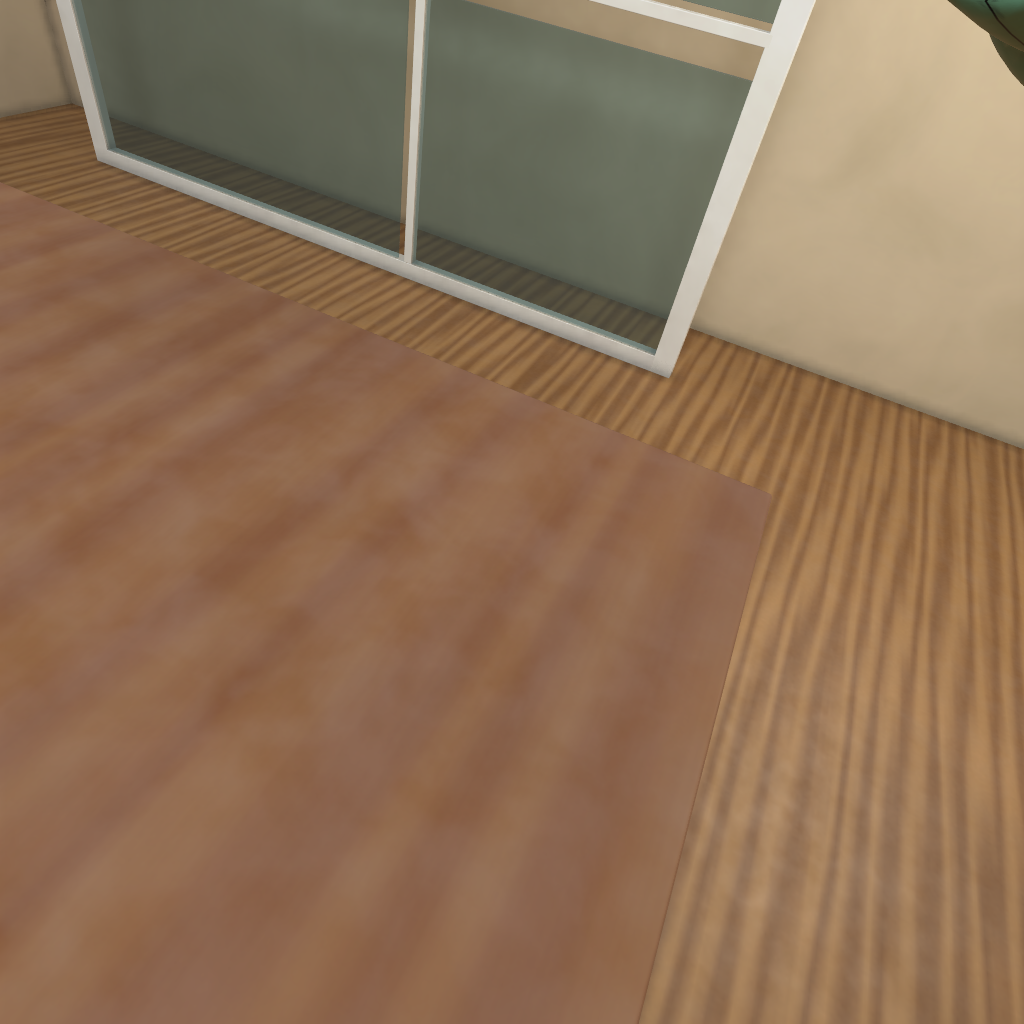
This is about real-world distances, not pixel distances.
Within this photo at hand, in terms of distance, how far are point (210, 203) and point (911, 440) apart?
2.300 metres

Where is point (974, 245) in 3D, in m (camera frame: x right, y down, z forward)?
(1.174, -0.676, 1.689)

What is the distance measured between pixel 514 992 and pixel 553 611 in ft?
0.479

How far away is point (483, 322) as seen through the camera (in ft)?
6.393

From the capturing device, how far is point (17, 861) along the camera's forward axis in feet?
0.676

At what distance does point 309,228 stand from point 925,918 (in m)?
2.242

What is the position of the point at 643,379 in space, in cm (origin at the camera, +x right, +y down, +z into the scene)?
(36.9, -37.2, 186.8)

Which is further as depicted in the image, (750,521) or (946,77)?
(946,77)

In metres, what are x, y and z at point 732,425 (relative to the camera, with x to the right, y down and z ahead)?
(0.589, -0.231, 1.777)

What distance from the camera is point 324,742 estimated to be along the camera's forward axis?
0.247 metres

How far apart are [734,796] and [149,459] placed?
1008mm

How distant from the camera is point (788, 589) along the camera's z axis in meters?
1.383

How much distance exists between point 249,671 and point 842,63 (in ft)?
6.410

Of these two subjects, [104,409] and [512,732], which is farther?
[104,409]

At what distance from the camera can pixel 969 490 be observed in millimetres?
1739

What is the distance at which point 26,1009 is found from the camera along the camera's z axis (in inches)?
7.18

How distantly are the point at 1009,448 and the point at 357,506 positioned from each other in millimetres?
2199

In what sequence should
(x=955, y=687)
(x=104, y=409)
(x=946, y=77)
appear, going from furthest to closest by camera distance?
(x=946, y=77), (x=955, y=687), (x=104, y=409)

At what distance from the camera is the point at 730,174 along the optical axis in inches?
59.86

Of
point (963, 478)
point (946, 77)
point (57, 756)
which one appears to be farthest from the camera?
point (963, 478)

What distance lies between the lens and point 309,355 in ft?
1.371

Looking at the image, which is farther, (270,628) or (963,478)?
(963,478)

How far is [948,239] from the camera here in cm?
170.4
